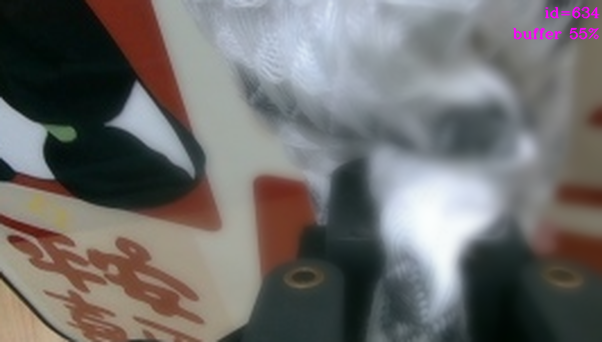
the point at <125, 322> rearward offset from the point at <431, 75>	18.7 cm
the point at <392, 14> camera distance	6.2 cm
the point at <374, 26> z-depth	6.4 cm
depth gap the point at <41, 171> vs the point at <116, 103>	4.1 cm
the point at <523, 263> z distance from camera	7.2 cm
